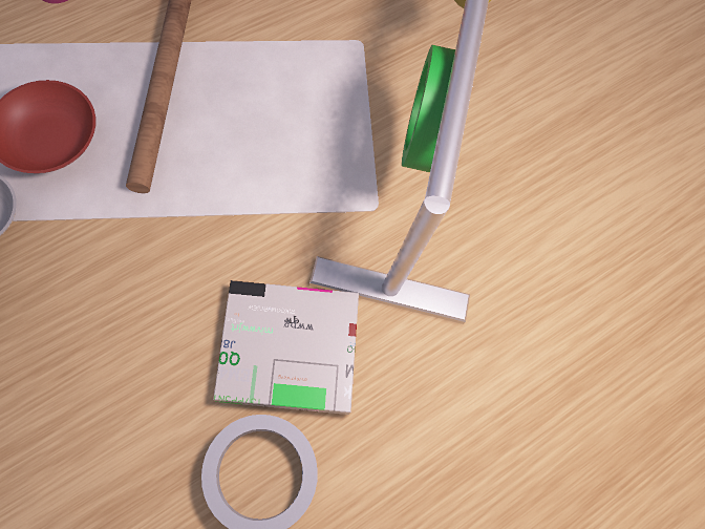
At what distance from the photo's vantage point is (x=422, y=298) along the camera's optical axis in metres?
0.61

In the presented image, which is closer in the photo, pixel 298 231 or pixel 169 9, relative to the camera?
pixel 298 231

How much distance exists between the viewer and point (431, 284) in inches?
24.18

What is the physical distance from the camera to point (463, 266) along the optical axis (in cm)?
63.6

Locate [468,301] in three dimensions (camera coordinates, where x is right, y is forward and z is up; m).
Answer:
(0.116, 0.612, -0.038)

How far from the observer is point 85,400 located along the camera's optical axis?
551mm

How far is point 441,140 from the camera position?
431 millimetres

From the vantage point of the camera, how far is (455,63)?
0.46 meters

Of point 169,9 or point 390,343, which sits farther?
point 169,9

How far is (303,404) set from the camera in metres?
0.55

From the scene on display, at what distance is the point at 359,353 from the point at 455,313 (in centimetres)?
10.4

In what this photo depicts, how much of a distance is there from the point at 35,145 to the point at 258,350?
1.091 ft

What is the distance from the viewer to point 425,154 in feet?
1.62

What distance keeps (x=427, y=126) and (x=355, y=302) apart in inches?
7.58

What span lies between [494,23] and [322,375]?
1.587 feet

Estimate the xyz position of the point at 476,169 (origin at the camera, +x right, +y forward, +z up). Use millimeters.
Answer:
(138, 677, 105)
